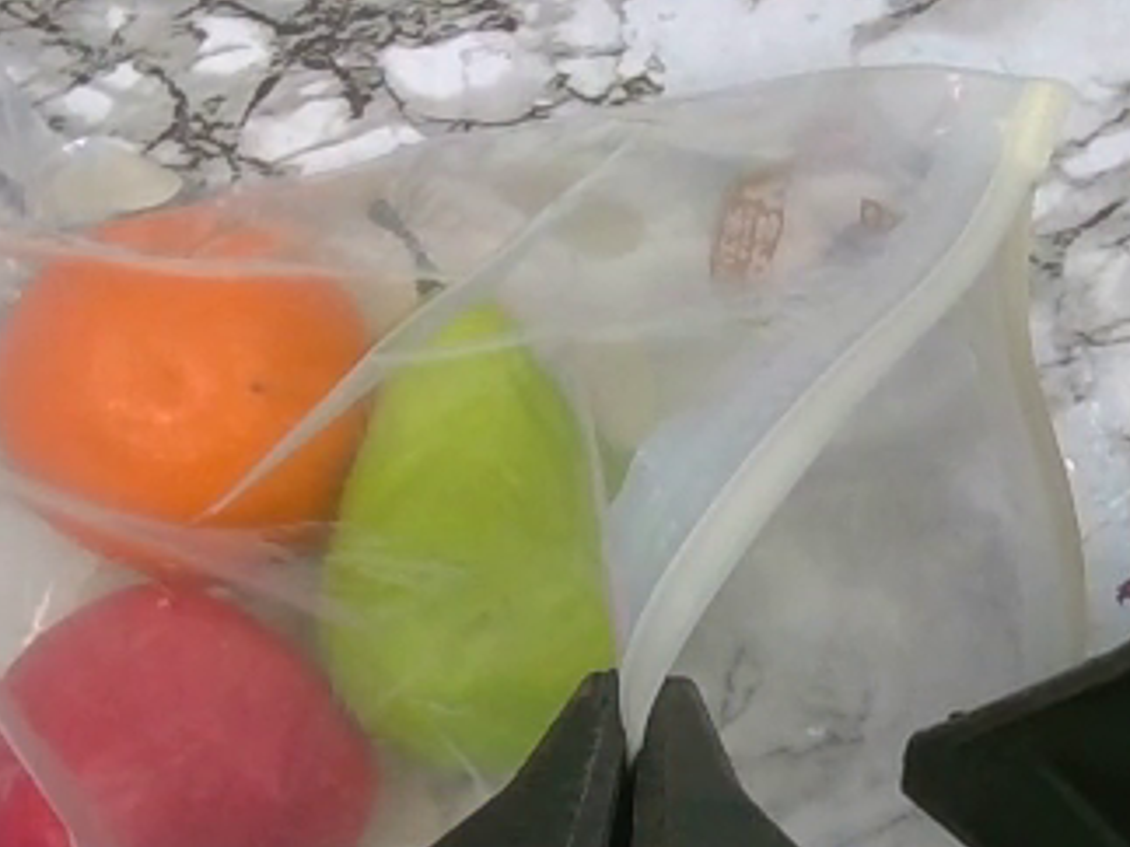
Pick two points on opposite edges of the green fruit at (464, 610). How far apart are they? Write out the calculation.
True size ~ 9.2 cm
Edges: (437, 338), (480, 767)
Apparent size = sqrt((480 - 437)**2 + (767 - 338)**2) = 431 px
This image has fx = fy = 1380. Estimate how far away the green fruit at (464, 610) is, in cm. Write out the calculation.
Distance from the camera = focal length * true size / apparent size = 1380 * 9.2 / 431 = 29.5 cm
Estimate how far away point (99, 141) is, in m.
0.323
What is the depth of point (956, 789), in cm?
23.3
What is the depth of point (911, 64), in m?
0.339
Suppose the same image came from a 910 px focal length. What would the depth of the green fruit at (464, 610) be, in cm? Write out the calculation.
Distance from the camera = focal length * true size / apparent size = 910 * 9.2 / 431 = 19.4 cm
